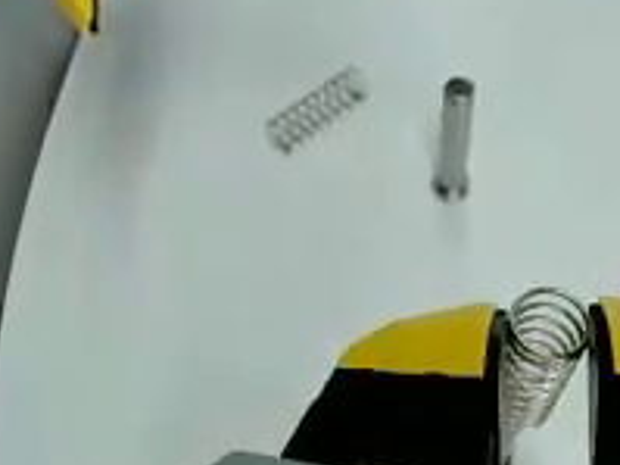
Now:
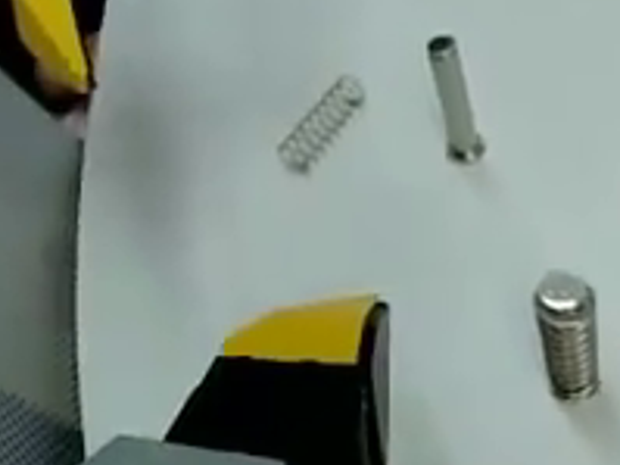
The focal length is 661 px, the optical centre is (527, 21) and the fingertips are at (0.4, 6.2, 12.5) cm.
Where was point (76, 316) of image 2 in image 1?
[20, 224]
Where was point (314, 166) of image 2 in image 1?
[298, 149]
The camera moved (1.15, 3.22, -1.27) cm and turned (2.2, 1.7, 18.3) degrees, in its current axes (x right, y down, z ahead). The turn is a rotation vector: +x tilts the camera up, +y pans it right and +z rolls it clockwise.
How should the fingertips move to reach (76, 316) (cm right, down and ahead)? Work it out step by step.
Match in image 1: (20, 224)
Lens distortion: too large to triangulate
Depth by eye: about 21.0 cm
Right of the camera: about -19.0 cm
Down from the camera: about 12.4 cm
Offset = (right, down, depth) - fingertips = (-19.0, 12.4, 21.0) - (0.4, 6.2, 12.5) = (-19.4, 6.2, 8.5) cm
Between the fingers? no
